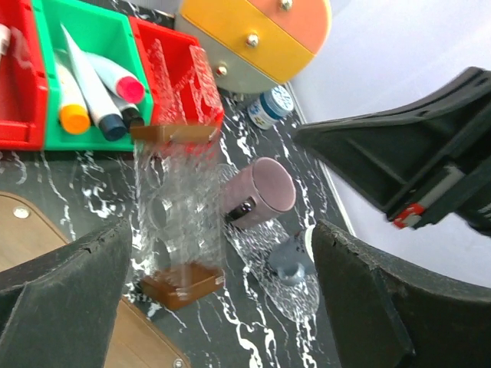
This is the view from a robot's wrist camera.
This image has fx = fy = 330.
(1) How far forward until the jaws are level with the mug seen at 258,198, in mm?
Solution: 192 mm
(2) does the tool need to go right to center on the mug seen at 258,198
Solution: yes
